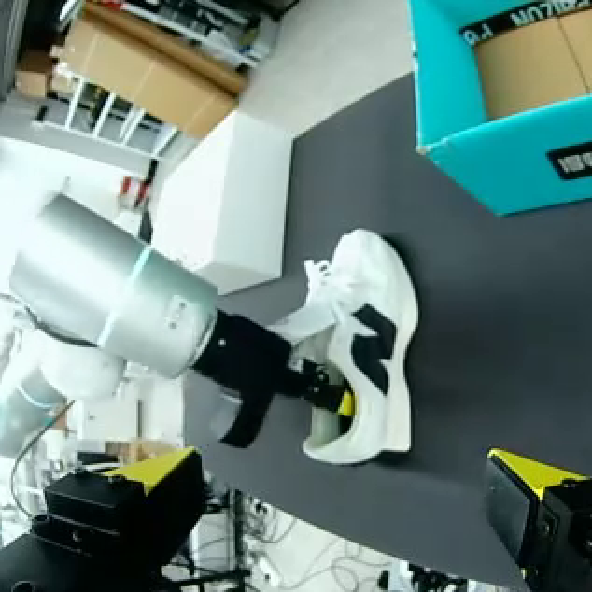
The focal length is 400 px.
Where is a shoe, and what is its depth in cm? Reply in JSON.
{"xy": [353, 325], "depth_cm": 43.6}
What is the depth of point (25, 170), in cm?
352.9
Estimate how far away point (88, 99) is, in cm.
363.9
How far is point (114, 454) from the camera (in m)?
3.808
